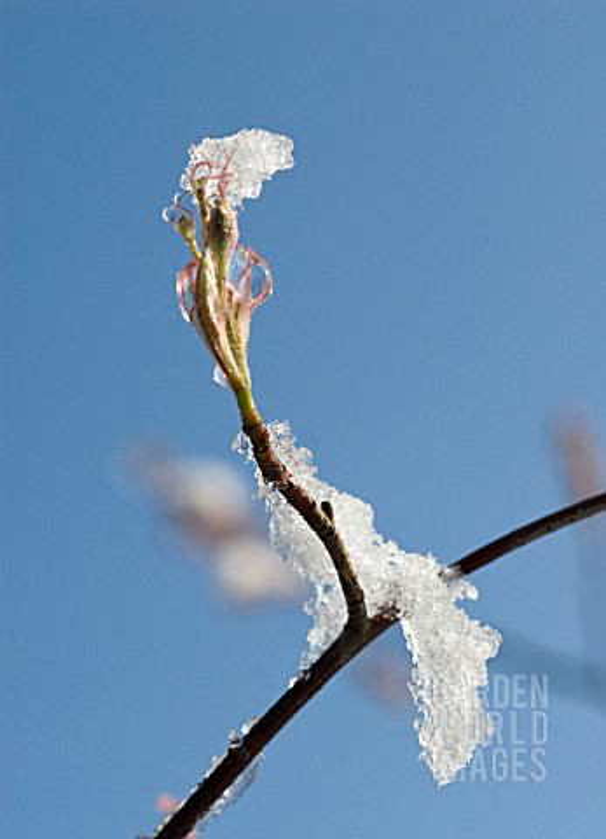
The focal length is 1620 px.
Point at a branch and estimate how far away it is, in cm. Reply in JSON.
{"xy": [308, 514], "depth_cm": 21.9}
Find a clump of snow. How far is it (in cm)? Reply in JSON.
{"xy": [397, 588], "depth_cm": 23.3}
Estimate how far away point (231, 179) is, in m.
0.234
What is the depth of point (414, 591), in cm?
23.3
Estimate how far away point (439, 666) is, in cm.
24.2
